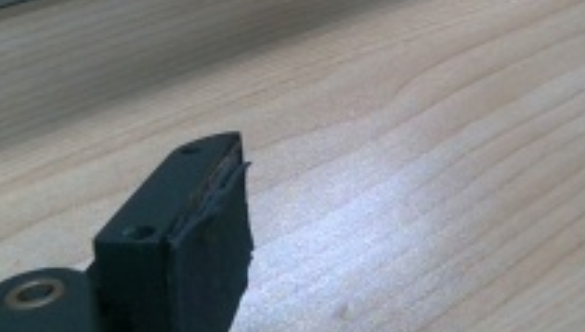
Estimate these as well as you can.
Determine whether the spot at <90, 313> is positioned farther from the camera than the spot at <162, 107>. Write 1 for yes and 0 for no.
0
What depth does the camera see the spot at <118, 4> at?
approx. 19.0 centimeters
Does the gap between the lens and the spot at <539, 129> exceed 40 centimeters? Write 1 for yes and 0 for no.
0
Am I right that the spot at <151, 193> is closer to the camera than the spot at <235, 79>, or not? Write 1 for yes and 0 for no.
1
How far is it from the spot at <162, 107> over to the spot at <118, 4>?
approx. 3.9 centimeters
